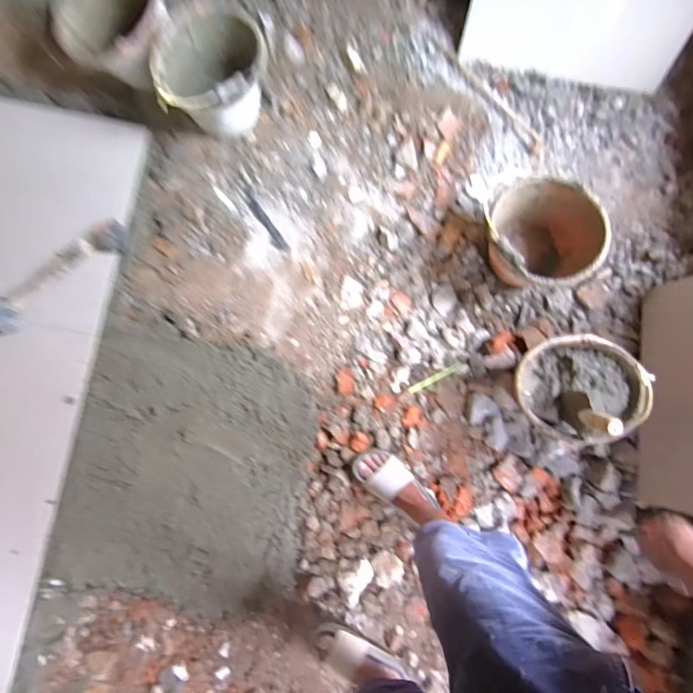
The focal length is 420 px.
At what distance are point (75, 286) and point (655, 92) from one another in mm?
1788

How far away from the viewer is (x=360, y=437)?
44.97 inches

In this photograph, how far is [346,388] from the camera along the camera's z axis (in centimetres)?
116.5

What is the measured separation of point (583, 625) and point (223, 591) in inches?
36.58

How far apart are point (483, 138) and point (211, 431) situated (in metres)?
1.166

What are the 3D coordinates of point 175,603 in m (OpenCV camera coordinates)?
(-0.443, 0.666, 1.092)

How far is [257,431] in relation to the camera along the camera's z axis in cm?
113.3

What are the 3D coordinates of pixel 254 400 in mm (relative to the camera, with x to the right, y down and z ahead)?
(-249, 145, 1138)

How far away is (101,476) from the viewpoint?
1.096 m

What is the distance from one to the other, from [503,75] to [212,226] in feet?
3.269

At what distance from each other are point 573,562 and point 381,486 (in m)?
0.566

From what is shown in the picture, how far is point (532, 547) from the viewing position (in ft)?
3.707

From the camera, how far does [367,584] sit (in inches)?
42.30

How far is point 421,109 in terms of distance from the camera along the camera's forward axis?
127.2 centimetres

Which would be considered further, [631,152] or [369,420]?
[631,152]

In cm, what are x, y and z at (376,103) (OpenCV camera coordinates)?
(9.0, -72.9, 126.1)

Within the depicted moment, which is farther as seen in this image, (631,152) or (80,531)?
(631,152)

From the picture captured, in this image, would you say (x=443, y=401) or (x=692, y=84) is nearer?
(x=443, y=401)

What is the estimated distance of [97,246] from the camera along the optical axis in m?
1.142

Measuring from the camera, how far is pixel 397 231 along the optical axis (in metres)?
1.222

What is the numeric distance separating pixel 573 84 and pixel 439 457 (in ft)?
3.979
